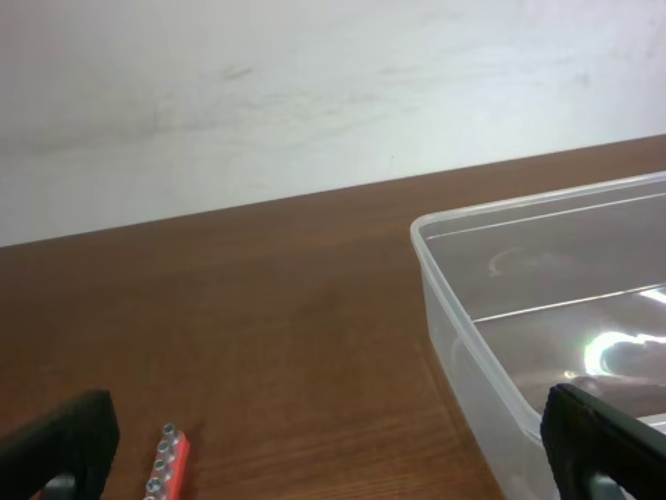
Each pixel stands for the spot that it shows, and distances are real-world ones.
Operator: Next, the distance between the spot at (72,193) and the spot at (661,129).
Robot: About 32.7 in
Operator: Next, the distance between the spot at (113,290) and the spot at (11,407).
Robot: About 6.1 in
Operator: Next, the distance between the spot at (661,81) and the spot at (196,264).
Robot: About 26.1 in
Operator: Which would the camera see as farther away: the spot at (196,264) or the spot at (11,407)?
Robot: The spot at (196,264)
